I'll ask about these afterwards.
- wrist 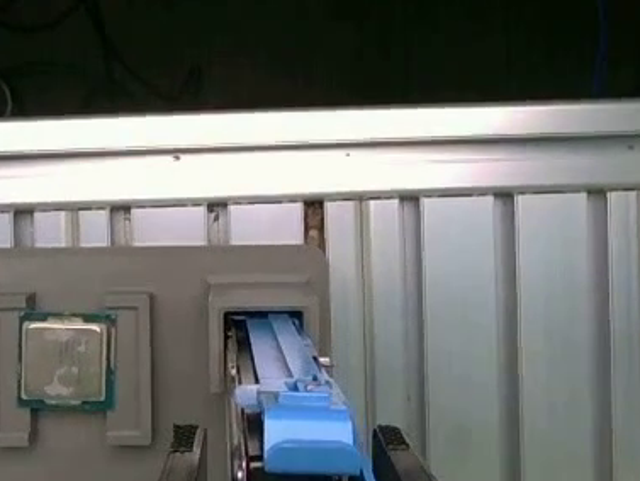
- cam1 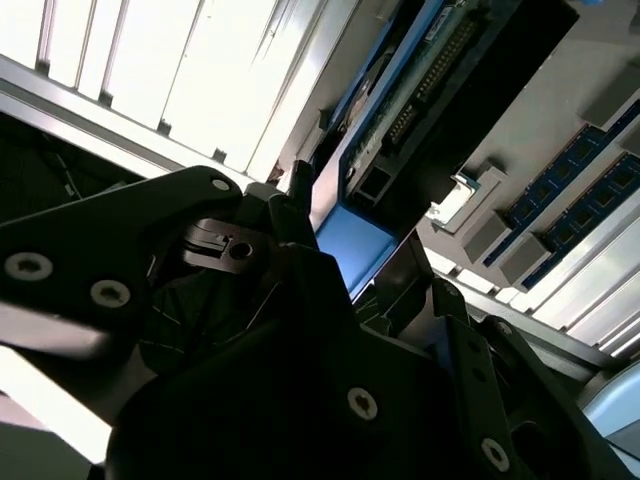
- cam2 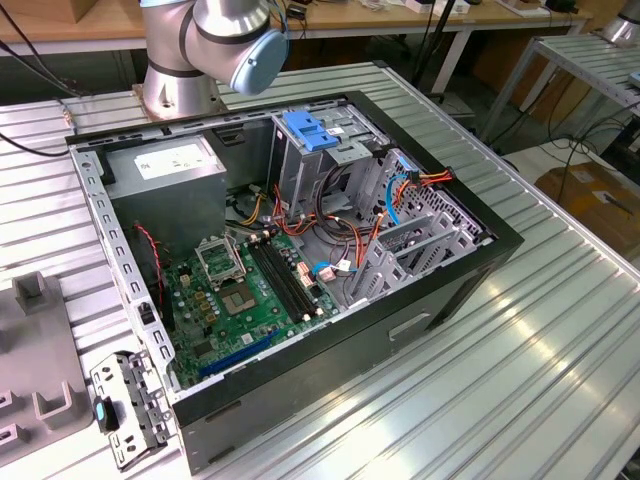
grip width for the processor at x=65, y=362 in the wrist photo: 3.6 cm
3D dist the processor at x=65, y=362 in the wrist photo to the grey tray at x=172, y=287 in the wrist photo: 4.9 cm
